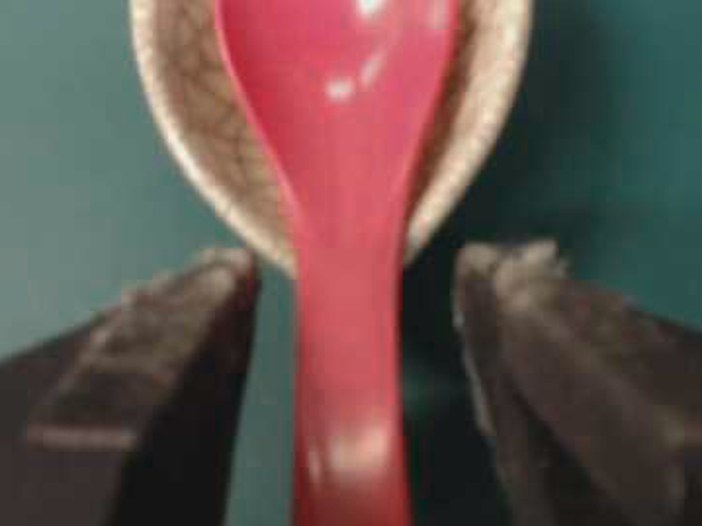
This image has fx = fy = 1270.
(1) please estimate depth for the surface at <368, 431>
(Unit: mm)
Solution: That's 170 mm.
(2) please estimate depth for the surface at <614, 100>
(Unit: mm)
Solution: That's 219 mm.
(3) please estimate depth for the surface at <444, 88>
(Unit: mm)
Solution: That's 203 mm.
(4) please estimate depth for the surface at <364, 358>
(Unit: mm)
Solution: That's 174 mm.
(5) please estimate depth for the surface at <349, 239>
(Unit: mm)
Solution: That's 183 mm.
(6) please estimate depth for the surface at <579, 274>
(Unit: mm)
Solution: That's 204 mm.
